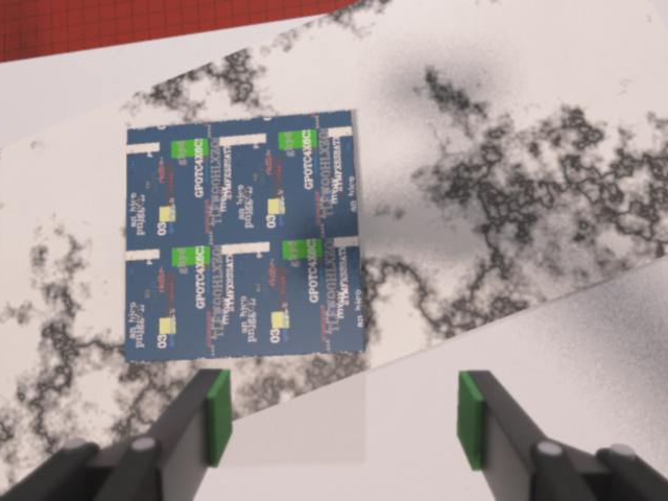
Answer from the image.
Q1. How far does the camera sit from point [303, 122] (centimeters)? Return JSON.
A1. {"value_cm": 33.5}

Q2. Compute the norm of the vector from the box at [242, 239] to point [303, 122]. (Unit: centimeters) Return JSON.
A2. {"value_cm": 8.8}

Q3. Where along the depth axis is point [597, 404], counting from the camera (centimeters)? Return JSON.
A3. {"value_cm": 32.6}

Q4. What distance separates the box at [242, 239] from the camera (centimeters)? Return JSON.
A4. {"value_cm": 32.7}

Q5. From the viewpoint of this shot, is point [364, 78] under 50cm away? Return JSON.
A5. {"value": true}

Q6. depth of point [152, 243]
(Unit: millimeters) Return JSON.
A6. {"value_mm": 332}

